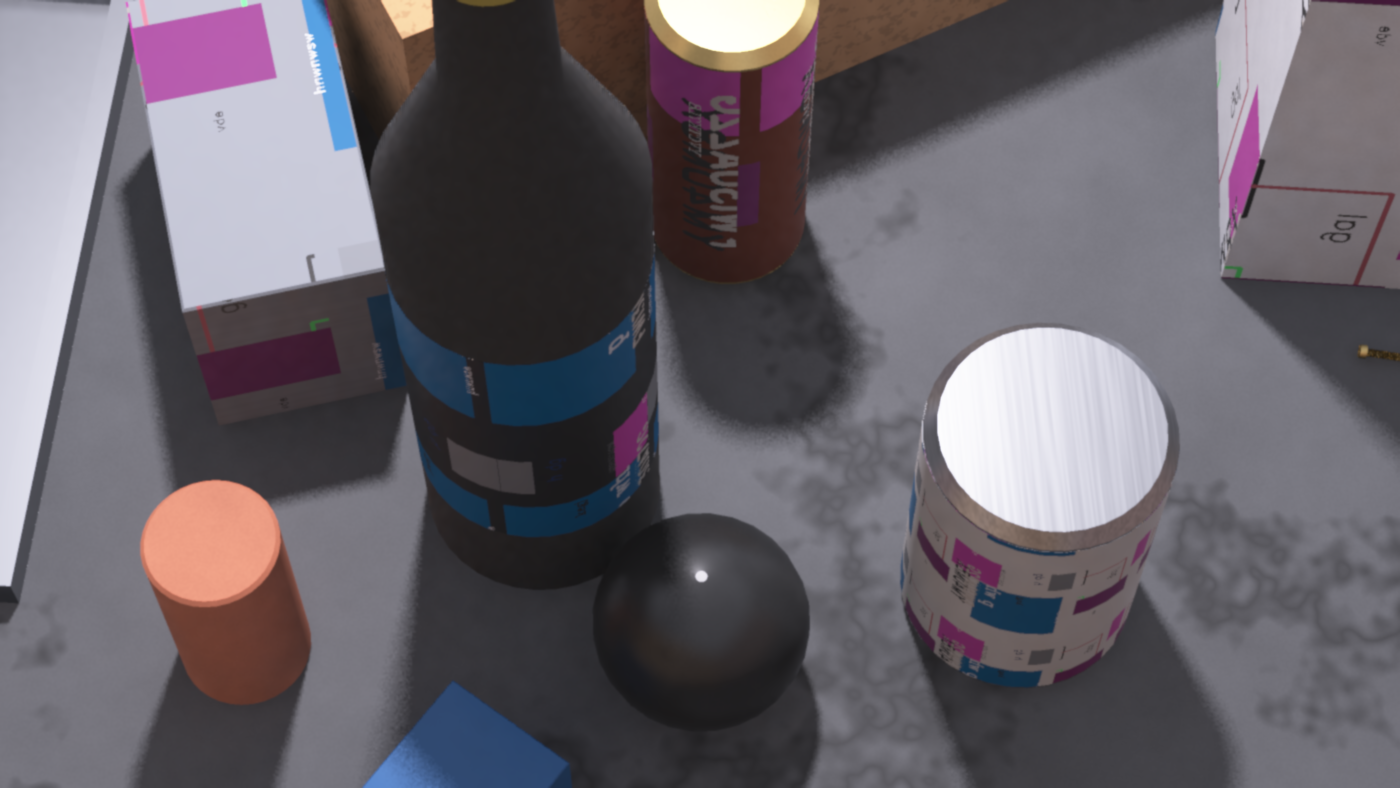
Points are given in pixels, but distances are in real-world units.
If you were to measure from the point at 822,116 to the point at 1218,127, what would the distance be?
0.14 m

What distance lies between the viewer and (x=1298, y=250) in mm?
938

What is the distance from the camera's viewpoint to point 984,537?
2.624ft

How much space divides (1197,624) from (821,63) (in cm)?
24.0

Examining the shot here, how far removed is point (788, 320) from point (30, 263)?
0.847 ft

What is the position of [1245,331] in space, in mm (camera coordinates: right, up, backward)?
(184, 21, -949)

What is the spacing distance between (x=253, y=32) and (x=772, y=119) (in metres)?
0.17

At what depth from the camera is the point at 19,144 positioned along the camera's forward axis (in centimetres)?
98.0

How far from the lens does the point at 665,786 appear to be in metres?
0.87

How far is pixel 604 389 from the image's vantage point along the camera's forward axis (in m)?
0.80

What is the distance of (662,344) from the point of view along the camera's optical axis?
94.6 centimetres

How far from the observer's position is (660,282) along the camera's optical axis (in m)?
0.96

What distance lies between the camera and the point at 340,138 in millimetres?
893

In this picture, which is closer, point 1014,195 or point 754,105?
point 754,105

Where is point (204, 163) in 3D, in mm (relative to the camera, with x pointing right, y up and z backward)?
(-156, 73, -889)

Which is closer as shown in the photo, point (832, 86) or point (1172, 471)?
point (1172, 471)

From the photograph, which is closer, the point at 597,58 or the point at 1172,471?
the point at 1172,471

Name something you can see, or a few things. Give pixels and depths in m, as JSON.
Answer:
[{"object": "cylinder", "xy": [227, 591], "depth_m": 0.818}, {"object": "can", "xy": [1035, 502], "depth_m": 0.796}]
